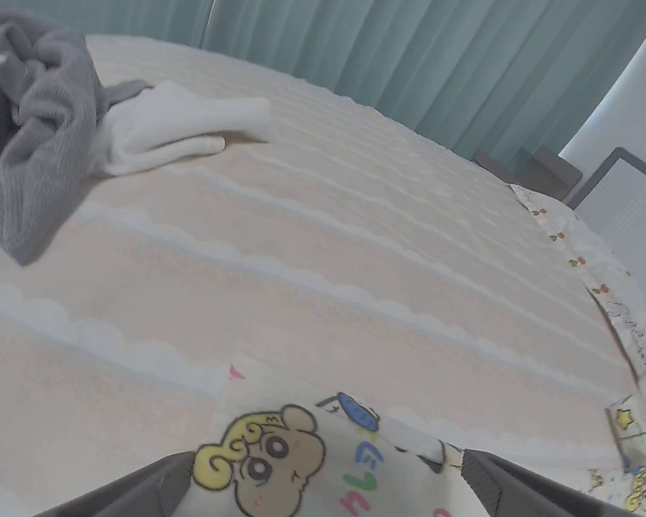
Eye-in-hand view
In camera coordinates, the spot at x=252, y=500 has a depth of 0.066 m.
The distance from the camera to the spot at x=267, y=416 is 0.089 m.
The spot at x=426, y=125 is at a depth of 1.204 m.
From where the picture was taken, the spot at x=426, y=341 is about 0.167 m away.
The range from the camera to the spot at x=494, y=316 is 0.227 m.
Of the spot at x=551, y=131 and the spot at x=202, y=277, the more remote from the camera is the spot at x=551, y=131.
